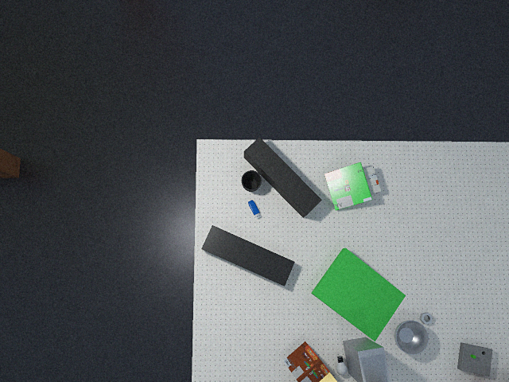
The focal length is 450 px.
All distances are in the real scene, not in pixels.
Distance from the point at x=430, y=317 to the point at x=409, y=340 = 79 mm
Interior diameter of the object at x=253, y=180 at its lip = 46 mm
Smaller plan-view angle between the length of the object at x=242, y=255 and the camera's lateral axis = 24°
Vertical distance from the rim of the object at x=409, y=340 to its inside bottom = 39 mm
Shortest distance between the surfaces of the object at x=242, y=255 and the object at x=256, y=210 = 63 mm
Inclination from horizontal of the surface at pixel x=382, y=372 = 0°
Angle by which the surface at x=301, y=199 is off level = 0°
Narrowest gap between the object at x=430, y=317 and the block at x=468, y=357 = 91 mm
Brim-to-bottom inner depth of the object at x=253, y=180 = 59 mm
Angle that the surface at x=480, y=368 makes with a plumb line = 90°
